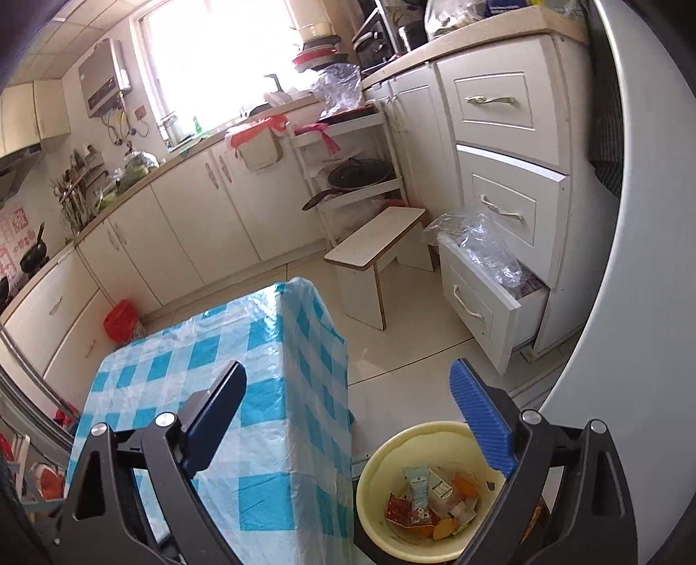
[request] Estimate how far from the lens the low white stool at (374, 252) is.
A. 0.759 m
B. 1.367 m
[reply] A.
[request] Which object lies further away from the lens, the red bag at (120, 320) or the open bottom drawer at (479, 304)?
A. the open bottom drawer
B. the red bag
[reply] B.
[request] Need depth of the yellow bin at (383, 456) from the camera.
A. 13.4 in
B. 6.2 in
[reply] A.
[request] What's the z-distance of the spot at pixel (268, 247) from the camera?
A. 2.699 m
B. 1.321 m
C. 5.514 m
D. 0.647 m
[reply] B.
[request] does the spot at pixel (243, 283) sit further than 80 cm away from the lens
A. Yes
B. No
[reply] A.
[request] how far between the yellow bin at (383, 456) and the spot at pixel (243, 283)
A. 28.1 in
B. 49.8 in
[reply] B.
